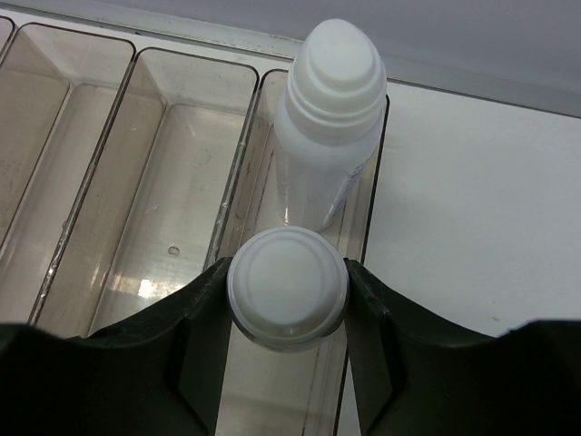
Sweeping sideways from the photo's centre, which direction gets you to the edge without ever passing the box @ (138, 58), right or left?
right
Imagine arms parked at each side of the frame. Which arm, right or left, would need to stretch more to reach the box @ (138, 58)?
right
